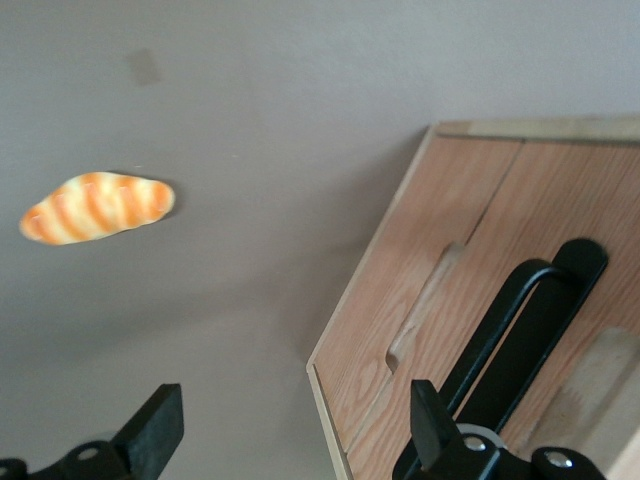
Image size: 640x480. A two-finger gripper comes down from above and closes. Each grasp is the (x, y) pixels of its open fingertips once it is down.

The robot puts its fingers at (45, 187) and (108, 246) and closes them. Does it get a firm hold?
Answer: Yes

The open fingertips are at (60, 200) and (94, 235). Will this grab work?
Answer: No

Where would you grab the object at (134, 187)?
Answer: [[88, 163], [115, 244]]

